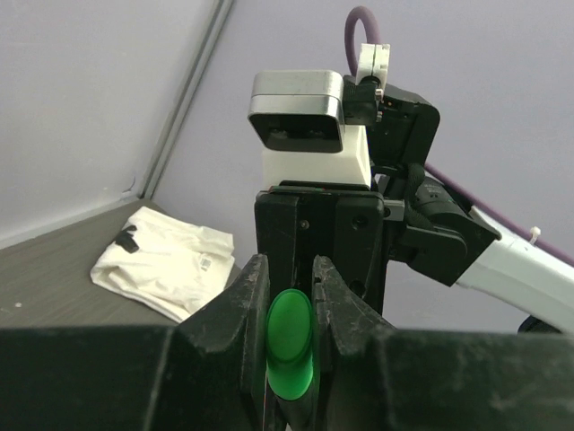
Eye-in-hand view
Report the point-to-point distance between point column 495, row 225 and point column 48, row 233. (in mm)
704 millimetres

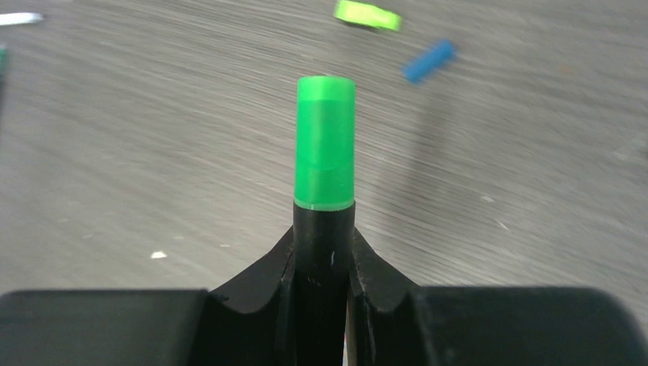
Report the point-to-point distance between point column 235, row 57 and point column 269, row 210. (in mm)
115 millimetres

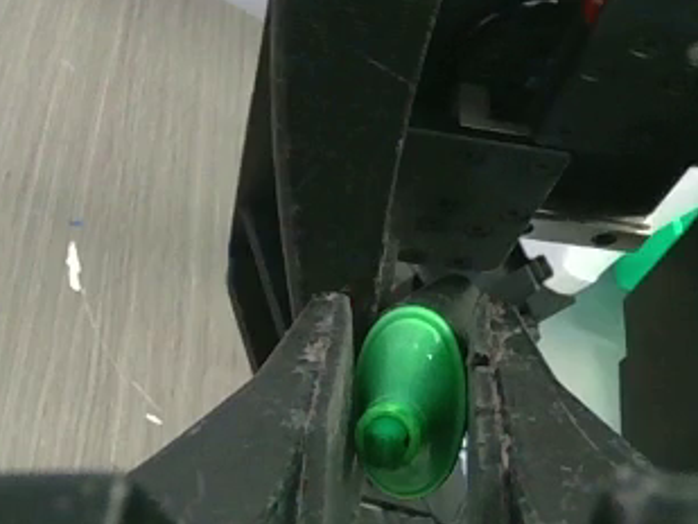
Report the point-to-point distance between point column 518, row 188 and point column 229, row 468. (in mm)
116 millimetres

